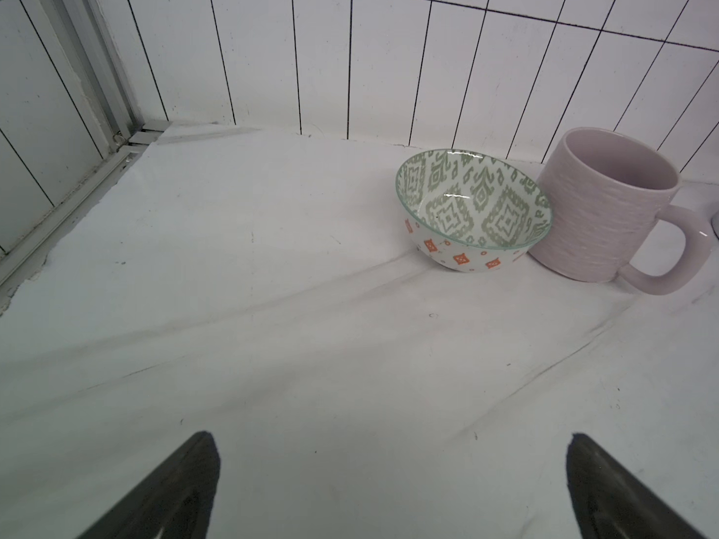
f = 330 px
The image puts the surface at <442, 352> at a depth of 0.205 m.
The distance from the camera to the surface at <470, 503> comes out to 0.154 m.
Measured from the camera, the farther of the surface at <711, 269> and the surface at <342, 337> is the surface at <711, 269>.
